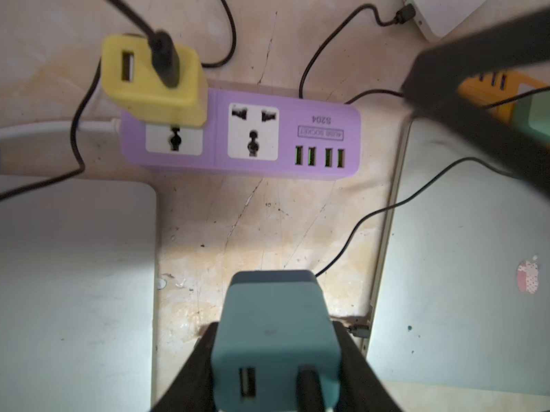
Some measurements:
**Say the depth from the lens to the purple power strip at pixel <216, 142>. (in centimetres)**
About 14.9 cm from the camera.

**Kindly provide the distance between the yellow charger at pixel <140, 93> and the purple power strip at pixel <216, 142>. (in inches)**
That's roughly 2.1 in.

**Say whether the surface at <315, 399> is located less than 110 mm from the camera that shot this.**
yes

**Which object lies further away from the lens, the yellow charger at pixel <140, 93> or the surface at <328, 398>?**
Looks like the yellow charger at pixel <140, 93>.

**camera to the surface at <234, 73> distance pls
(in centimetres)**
Roughly 17.9 cm.

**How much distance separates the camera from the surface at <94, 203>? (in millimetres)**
About 152 mm.

